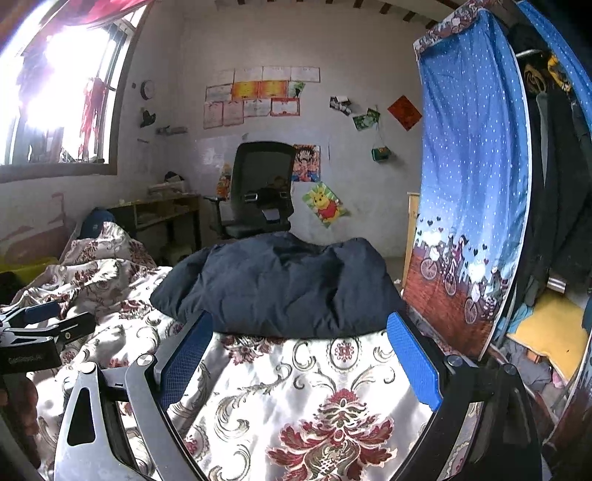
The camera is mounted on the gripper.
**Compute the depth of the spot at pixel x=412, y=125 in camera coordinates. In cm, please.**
Approximately 199.9 centimetres

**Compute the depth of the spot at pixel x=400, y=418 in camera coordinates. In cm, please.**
Approximately 20.6 centimetres

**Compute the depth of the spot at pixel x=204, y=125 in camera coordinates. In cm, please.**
Approximately 190.5 centimetres

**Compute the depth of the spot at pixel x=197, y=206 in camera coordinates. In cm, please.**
Approximately 205.7 centimetres

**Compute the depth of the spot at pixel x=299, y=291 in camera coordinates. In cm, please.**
Approximately 40.6 centimetres

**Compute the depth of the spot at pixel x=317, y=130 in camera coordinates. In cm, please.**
Approximately 199.8 centimetres

